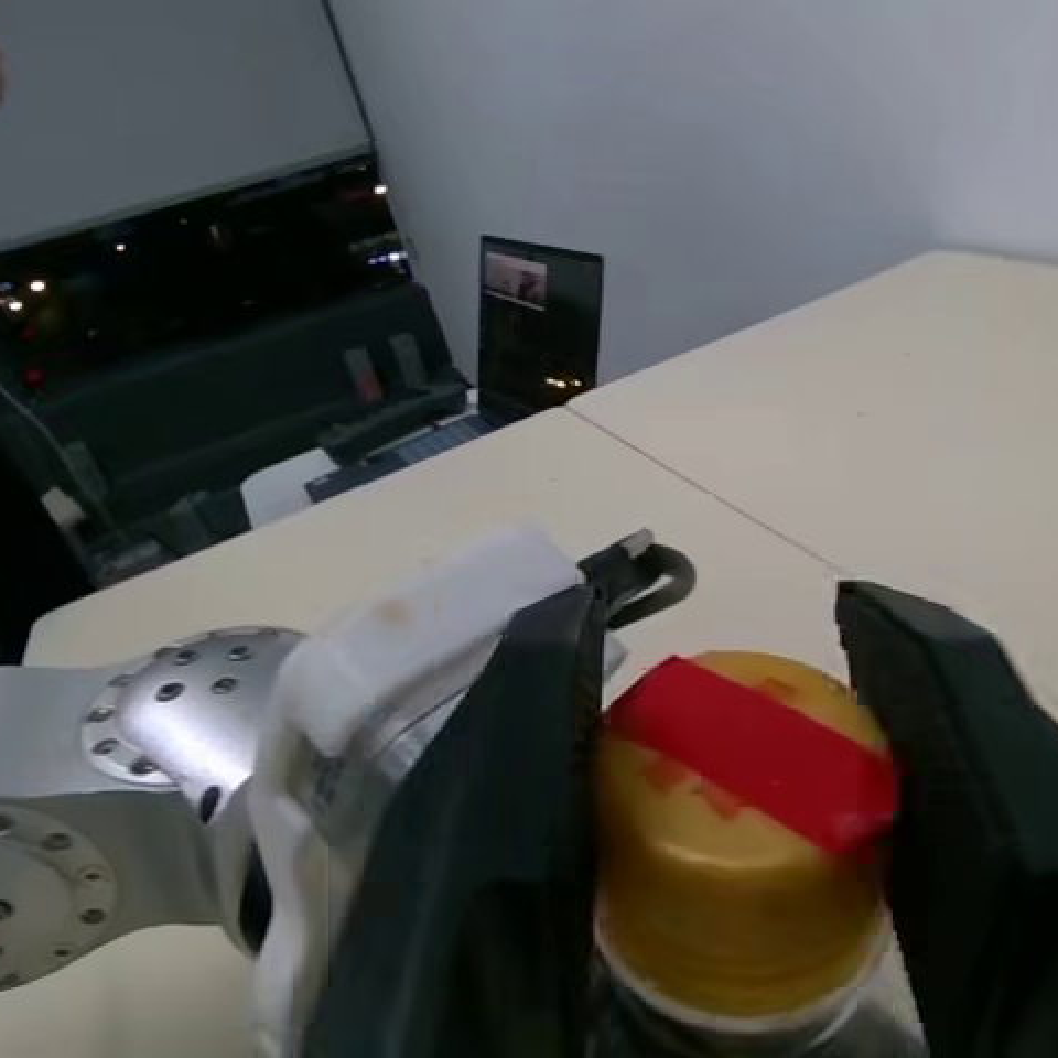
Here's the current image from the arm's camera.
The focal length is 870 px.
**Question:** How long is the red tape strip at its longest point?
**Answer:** Approximately 27 millimeters.

